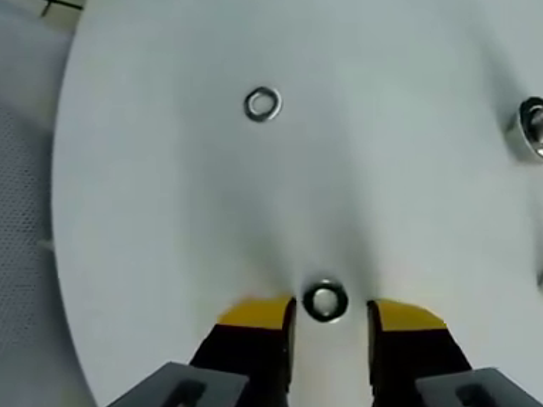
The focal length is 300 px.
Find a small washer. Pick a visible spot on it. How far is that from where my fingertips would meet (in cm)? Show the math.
Where the fingertips would meet: pixel (326, 309), depth: about 12.5 cm
Small washer: pixel (258, 114), depth: about 14.4 cm
Forward = object depth - fingertip depth = 14.4 - 12.5 = 1.9 cm
Right of the fingertips: about -3.3 cm
Down from the fingertips: about -9.0 cm
Straight-line distance = sqrt(forward^2 + right^2 + down^2) = sqrt(1.9^2 + (-3.3)^2 + (-9.0)^2) = 9.8 cm
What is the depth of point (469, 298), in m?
0.119
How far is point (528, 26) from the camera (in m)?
0.159
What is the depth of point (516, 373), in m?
0.106
